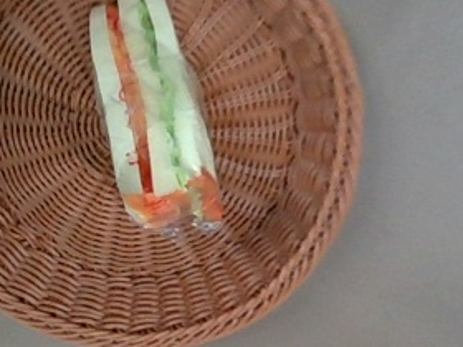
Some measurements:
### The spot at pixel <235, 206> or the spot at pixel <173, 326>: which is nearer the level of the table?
the spot at pixel <235, 206>

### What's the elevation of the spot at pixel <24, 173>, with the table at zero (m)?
0.016 metres

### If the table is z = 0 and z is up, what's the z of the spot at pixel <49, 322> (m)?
0.057 metres

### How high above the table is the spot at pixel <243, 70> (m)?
0.016 metres

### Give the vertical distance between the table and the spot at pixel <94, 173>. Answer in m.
0.019 metres

